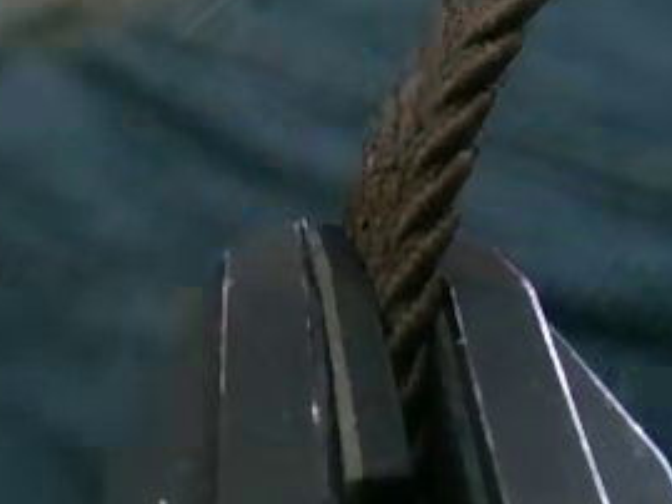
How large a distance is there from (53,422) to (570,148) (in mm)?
131

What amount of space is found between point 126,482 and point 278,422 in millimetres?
10

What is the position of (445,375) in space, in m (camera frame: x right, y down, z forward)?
(0.007, 0.008, 0.068)

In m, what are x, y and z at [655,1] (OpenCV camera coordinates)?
(0.090, -0.071, 0.281)

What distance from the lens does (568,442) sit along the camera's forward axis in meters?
0.064

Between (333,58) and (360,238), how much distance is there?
0.638 ft

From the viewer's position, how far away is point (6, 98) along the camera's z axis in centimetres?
26.0

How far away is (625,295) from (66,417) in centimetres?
11.1

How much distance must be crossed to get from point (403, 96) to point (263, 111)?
176 millimetres

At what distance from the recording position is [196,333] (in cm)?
7.0

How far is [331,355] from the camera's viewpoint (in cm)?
6.9

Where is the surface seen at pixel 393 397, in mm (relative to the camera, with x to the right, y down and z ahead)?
(4, 10, 66)

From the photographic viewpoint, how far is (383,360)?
0.068 meters

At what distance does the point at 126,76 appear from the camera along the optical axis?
266 mm

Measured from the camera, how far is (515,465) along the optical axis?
62 millimetres

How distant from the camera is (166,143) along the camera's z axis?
0.242m

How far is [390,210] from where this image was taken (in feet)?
0.242

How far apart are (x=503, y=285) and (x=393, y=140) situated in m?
0.014
